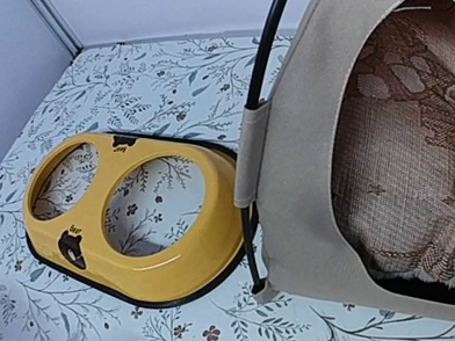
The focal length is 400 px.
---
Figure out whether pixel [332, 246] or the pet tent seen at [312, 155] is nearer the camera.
the pet tent seen at [312, 155]

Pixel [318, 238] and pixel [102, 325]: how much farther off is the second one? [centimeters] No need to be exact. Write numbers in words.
fifteen centimetres

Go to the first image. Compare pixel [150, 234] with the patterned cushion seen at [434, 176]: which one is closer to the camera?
the patterned cushion seen at [434, 176]

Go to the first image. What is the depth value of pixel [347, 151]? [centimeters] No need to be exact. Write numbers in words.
twenty-eight centimetres

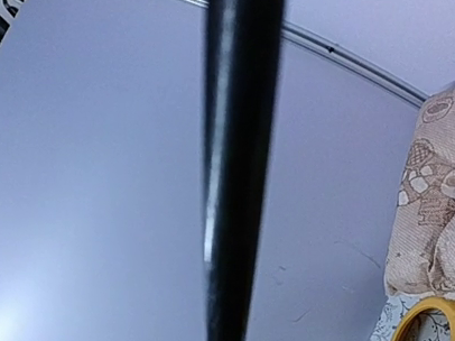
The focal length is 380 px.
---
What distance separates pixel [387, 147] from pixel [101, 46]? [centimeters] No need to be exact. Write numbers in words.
sixty-two centimetres

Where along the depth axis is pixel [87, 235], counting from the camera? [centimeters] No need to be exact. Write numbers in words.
sixty-nine centimetres

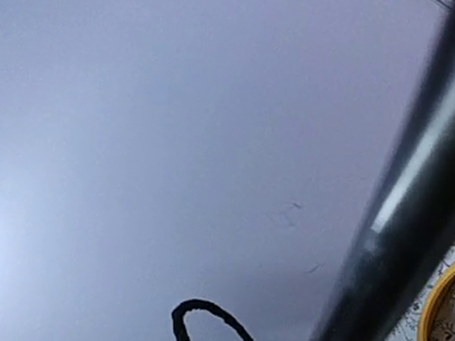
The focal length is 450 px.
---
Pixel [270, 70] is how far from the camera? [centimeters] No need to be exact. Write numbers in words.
sixty-eight centimetres

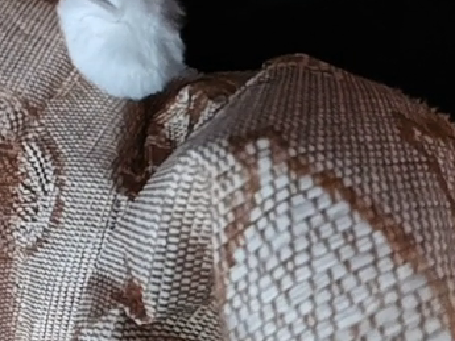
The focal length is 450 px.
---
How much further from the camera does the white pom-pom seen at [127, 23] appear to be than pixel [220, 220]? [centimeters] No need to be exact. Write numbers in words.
five centimetres

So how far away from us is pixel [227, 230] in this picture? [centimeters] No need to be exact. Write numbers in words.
seven centimetres

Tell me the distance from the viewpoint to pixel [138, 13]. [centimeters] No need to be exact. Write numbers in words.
eleven centimetres

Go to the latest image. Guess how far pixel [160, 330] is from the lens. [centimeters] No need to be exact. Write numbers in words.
eight centimetres

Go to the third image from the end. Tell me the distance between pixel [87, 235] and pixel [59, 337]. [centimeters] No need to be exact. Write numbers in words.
twenty-two centimetres

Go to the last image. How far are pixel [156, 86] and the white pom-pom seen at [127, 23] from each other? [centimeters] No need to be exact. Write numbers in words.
two centimetres

